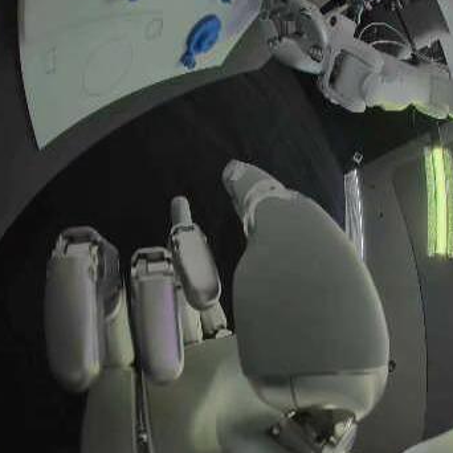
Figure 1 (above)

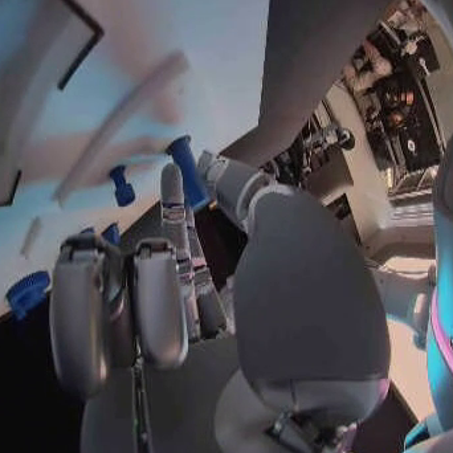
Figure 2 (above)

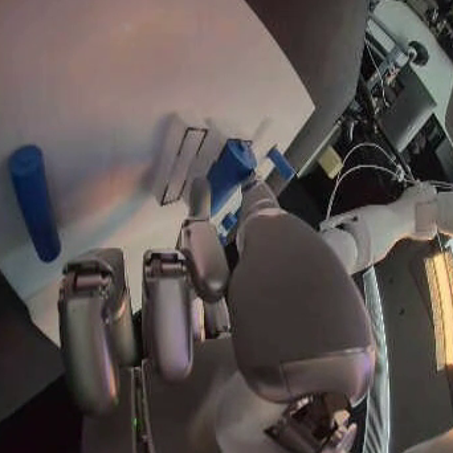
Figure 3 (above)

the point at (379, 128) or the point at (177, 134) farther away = point at (379, 128)
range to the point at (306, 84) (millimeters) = 194
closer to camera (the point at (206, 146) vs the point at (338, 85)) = point at (206, 146)
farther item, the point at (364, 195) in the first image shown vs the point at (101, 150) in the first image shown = point at (364, 195) in the first image shown
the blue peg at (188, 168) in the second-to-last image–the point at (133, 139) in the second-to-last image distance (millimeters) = 43
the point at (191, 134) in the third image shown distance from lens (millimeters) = 105
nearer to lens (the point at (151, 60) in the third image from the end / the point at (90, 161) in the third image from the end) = point at (151, 60) in the third image from the end
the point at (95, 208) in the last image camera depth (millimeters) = 97
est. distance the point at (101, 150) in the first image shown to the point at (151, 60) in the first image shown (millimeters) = 141
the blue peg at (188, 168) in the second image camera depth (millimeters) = 126
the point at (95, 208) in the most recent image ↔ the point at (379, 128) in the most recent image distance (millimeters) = 880
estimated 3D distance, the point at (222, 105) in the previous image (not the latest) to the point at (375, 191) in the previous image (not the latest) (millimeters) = 3421
